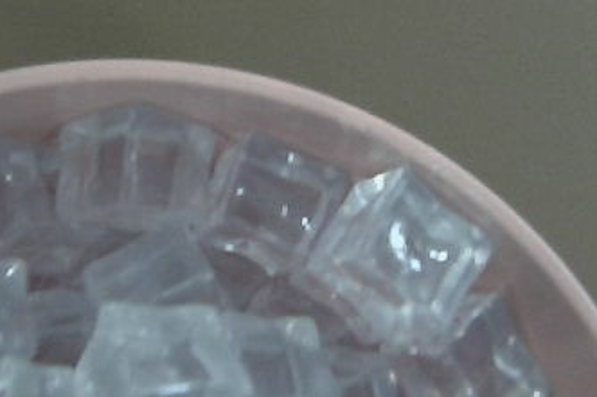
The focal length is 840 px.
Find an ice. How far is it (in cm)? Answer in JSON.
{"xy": [394, 263], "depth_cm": 16.3}
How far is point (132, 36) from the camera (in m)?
0.240
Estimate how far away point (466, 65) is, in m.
0.252
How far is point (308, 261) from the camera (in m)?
0.166
